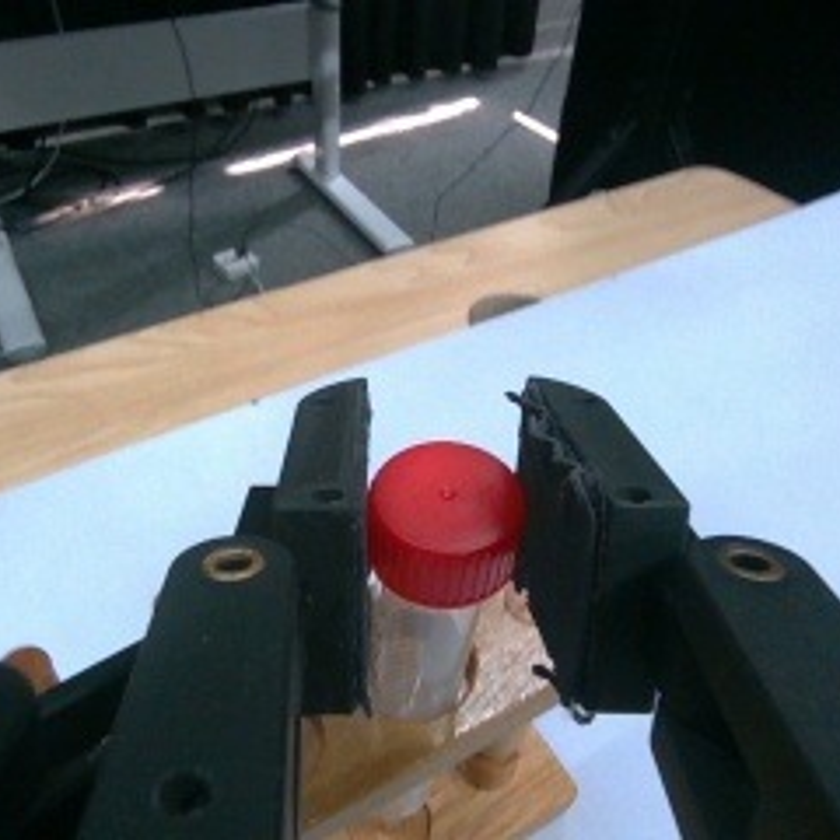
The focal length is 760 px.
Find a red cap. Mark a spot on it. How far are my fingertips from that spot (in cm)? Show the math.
Where the fingertips would meet: pixel (439, 471), depth ~ 11.4 cm
Red cap: pixel (442, 491), depth ~ 9.0 cm
Ahead = object depth - fingertip depth = 9.0 - 11.4 = -2.4 cm
Right of the fingertips ~ -0.1 cm
Down from the fingertips ~ 0.1 cm
Distance = sqrt(ahead**2 + right**2 + down**2) = sqrt((-2.4)**2 + (-0.1)**2 + 0.1**2) = 2.4 cm
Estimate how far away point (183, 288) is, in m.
1.465
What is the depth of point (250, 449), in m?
0.292
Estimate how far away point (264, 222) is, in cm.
165.7
